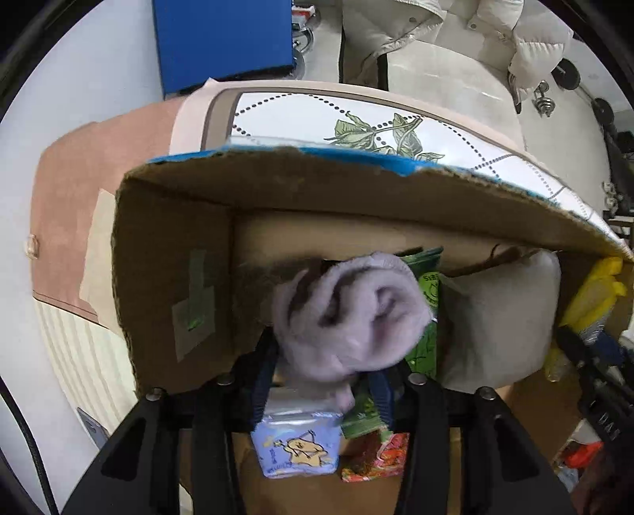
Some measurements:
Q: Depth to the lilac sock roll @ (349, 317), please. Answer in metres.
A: 0.078
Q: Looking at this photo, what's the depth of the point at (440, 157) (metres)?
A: 0.144
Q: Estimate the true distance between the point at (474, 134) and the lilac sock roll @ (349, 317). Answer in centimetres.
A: 17.6
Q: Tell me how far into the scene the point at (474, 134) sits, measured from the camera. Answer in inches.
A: 5.5
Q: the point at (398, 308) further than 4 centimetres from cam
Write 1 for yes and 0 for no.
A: 1
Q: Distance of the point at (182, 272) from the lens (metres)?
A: 0.088
